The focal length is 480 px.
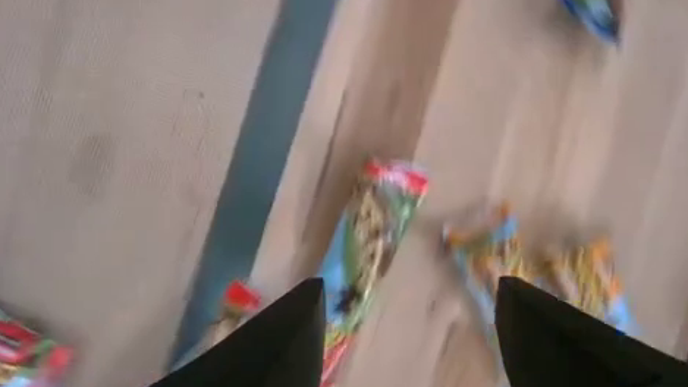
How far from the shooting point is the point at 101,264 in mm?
239

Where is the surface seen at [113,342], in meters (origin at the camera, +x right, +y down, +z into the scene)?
(-0.114, 0.074, 0.238)

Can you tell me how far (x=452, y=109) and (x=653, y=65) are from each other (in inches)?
4.65

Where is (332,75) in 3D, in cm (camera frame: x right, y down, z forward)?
(-0.6, -6.0, 24.7)

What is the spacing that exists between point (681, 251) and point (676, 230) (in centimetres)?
1.2

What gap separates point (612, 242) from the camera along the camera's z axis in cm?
25.7

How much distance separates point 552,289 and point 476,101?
10.7 centimetres

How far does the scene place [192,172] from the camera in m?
0.242

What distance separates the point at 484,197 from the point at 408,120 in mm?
57

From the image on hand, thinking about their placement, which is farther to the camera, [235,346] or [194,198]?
[194,198]

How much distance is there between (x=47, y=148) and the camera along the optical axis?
238mm

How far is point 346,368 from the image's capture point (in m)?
0.245

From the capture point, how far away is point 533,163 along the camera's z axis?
0.833 feet

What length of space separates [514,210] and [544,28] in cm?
9.9

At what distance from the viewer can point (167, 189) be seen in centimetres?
24.1

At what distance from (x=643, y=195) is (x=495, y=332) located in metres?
0.113

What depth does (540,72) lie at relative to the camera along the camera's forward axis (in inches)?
10.00

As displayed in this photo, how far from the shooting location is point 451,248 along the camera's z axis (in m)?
0.239

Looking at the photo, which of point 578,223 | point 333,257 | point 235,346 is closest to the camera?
point 235,346

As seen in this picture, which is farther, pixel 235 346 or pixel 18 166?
pixel 18 166

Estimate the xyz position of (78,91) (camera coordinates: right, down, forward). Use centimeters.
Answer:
(-12.9, -4.9, 23.9)

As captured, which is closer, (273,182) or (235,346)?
(235,346)

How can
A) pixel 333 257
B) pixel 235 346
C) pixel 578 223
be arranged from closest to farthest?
pixel 235 346 → pixel 333 257 → pixel 578 223
